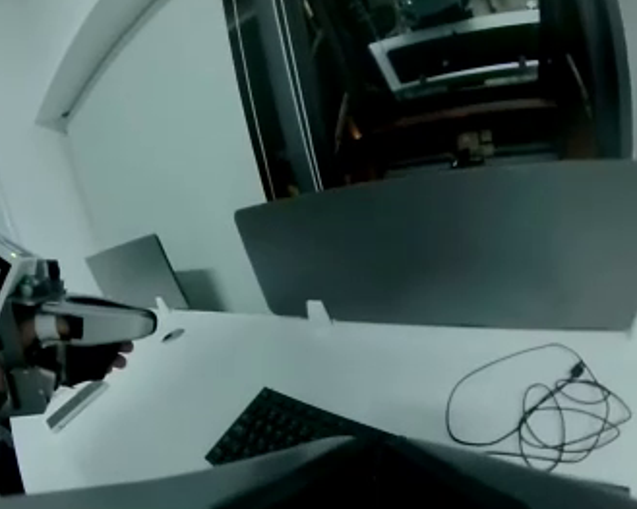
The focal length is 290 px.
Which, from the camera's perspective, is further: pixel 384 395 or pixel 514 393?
pixel 384 395

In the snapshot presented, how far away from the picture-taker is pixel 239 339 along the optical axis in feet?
2.002

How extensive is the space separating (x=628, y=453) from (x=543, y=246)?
0.263 metres

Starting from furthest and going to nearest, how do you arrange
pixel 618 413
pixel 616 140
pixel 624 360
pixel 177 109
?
pixel 177 109 > pixel 616 140 > pixel 624 360 > pixel 618 413

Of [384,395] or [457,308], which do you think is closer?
[384,395]

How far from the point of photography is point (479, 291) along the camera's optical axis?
376mm

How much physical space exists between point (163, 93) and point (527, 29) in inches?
62.79

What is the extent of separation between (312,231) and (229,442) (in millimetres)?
334

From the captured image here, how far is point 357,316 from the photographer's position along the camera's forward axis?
520 millimetres

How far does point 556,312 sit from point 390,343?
26.2cm

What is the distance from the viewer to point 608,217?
9.65 inches

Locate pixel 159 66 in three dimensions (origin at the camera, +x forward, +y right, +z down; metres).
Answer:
(0.825, -0.512, -0.585)

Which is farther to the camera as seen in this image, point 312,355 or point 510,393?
point 312,355

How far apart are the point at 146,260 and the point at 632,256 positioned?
1.120 metres

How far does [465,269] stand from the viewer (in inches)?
14.82

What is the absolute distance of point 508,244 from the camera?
330 millimetres

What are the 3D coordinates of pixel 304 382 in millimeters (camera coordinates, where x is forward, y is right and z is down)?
(420, -25, 192)

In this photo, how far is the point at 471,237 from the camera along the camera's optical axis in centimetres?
35.4

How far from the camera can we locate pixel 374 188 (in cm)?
40.3

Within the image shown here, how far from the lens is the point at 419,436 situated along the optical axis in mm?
273

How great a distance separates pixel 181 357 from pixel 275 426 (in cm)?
38.8

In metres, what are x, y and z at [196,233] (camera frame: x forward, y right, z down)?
(0.982, -0.409, -0.075)

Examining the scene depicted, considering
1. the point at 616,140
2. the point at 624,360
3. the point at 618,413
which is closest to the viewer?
the point at 618,413
